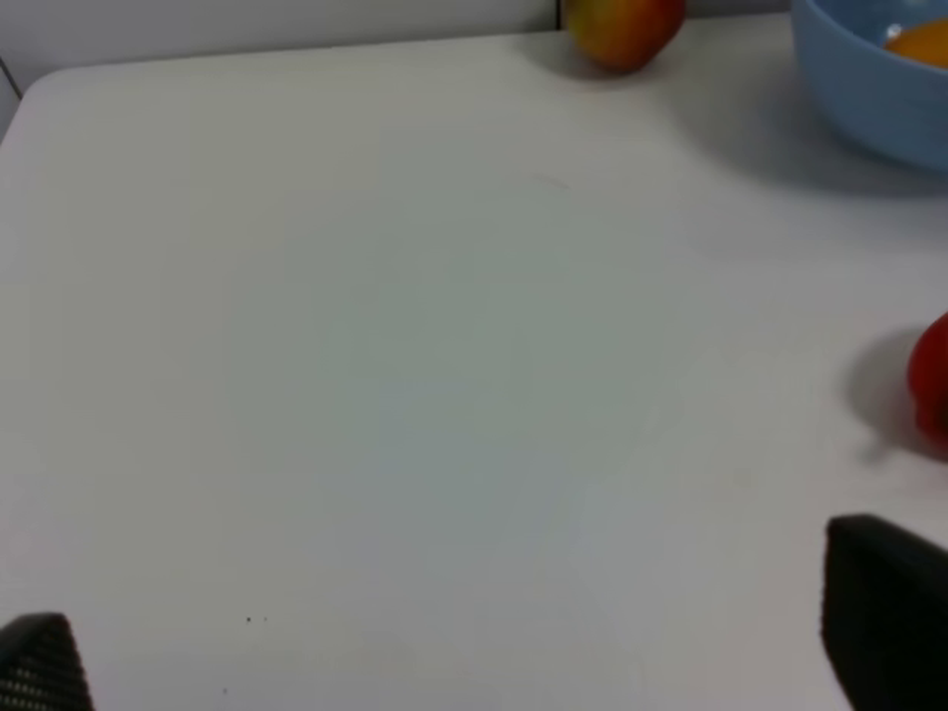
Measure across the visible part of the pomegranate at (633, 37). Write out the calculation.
Real size ≈ 6.2 cm
Endpoints: (572, 37), (673, 37)
Size in the image = 673 − 572 = 101 px
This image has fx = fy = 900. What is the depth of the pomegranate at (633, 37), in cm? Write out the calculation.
Depth = focal length × real size ÷ size in the image = 900 × 6.2 ÷ 101 = 55.2 cm
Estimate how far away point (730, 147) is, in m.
0.533
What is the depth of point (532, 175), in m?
0.527
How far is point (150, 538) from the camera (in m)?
0.384
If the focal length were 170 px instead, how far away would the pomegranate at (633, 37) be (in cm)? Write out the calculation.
Depth = focal length × real size ÷ size in the image = 170 × 6.2 ÷ 101 = 10.4 cm
